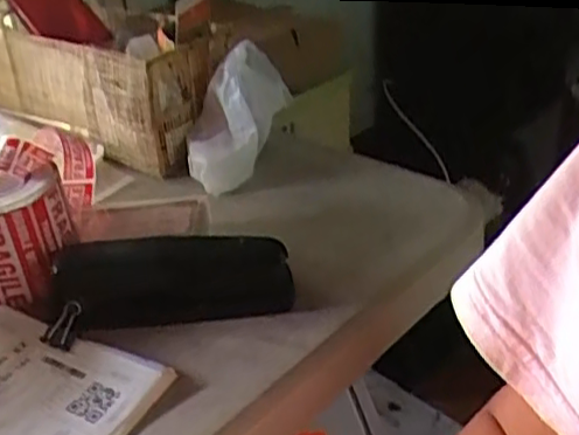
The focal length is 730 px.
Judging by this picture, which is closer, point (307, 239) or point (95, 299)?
point (95, 299)

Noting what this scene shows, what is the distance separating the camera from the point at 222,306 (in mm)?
475

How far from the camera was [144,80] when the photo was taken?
0.632m

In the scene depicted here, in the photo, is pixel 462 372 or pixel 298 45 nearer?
pixel 298 45

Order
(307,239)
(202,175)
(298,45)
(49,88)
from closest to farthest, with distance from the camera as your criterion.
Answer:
(307,239)
(202,175)
(49,88)
(298,45)

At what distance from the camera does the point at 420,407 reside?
47.64 inches

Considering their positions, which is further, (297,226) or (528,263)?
(297,226)

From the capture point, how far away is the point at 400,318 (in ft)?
1.638

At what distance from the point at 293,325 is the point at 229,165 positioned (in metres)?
0.202

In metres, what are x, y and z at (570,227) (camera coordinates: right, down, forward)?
(0.114, 0.004, 0.300)

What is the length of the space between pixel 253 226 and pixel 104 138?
0.820ft

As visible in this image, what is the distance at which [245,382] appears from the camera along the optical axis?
0.425 metres

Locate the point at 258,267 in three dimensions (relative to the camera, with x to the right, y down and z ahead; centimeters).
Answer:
(-2.0, 3.3, 48.0)

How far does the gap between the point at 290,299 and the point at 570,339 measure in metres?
0.211

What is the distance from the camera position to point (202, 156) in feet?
2.024

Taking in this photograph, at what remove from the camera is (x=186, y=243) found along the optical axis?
0.486 metres

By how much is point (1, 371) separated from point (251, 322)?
0.527 feet

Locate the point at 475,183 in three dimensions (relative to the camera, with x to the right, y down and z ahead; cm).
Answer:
(38.7, -7.2, 153.6)

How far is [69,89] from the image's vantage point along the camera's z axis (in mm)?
649

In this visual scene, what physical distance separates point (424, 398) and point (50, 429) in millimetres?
915

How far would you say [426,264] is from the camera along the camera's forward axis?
52.4cm

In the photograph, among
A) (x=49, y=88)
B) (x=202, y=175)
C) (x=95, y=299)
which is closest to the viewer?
(x=95, y=299)

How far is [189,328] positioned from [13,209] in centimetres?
14.1
